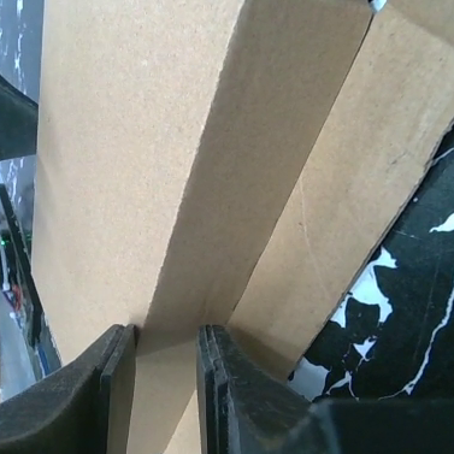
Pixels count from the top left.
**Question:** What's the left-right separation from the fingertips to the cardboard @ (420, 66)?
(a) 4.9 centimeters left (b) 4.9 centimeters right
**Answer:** b

